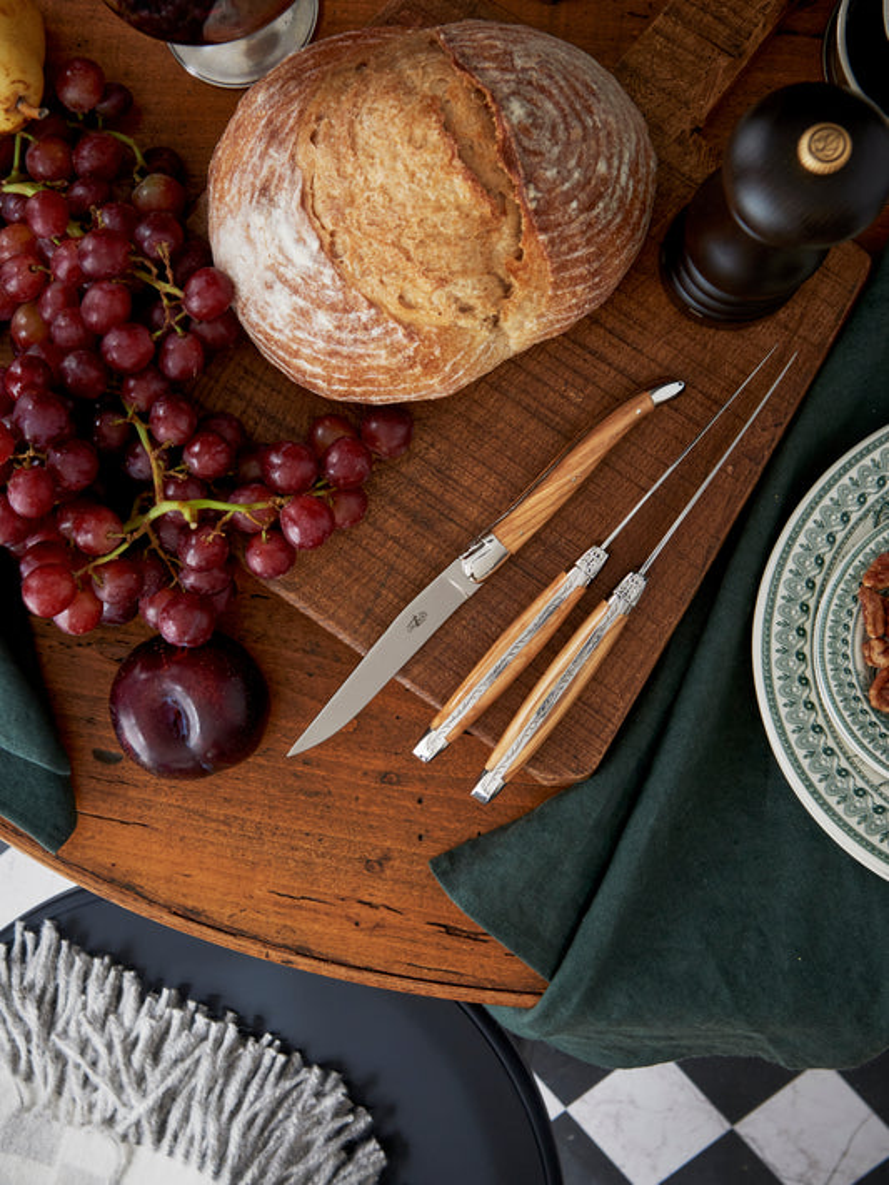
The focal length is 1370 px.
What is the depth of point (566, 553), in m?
0.610
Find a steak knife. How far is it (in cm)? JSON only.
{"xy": [477, 564], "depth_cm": 59.7}
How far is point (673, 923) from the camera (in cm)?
61.9
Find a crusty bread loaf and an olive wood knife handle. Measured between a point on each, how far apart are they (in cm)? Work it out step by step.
Crusty bread loaf: at (426, 204), depth: about 54.3 cm
Olive wood knife handle: at (559, 686), depth: about 59.3 cm
Offset in the image plane: about 20.3 cm
Depth offset = 59.3 - 54.3 = 5.0 cm
Total distance = sqrt(offset in the image plane^2 + depth offset^2) = sqrt(20.3^2 + 5.0^2) = 20.9 cm
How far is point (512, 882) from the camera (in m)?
0.613
